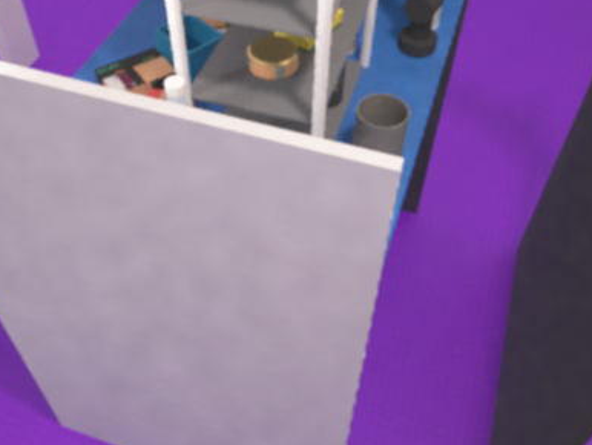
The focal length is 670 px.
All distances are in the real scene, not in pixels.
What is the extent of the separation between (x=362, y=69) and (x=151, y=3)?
0.54 meters

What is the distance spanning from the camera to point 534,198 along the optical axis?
2.33 metres

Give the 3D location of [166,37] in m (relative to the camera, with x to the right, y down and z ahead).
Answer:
(-0.261, -0.373, 1.323)

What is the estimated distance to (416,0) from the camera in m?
1.33

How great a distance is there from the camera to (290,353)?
1065mm

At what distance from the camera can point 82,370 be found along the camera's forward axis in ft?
4.68

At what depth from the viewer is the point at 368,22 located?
131.3 centimetres

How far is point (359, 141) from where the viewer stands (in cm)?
116.3

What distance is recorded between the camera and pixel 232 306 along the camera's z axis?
39.93 inches

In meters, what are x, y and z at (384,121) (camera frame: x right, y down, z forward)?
(0.160, -0.185, 1.216)

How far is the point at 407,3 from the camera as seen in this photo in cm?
134.3

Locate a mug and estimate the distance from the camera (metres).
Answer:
[381, 115], 1.206 metres

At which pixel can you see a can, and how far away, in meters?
(272,57), 1.088 meters
